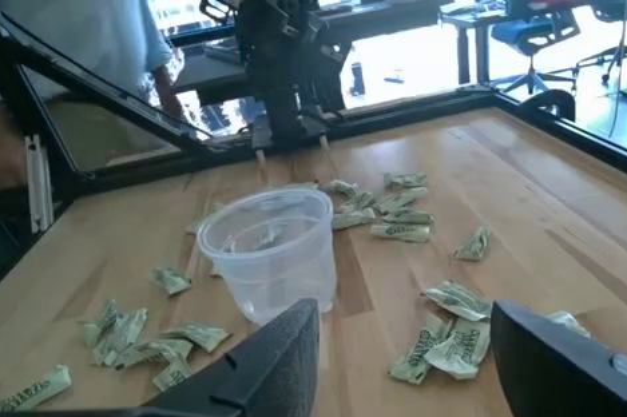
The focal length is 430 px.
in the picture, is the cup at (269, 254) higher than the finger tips Yes.
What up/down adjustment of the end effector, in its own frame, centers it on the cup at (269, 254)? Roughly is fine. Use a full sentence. The up/down offset of the cup at (269, 254) from the tool axis, in the gripper's own frame, is 6 centimeters down.
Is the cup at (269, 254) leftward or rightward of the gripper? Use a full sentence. To grasp the cup at (269, 254), the jaws have to slide left.
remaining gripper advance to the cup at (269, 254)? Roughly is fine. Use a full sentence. The forward offset of the cup at (269, 254) from the gripper's fingertips along the gripper's pointing direction is 18 centimeters.
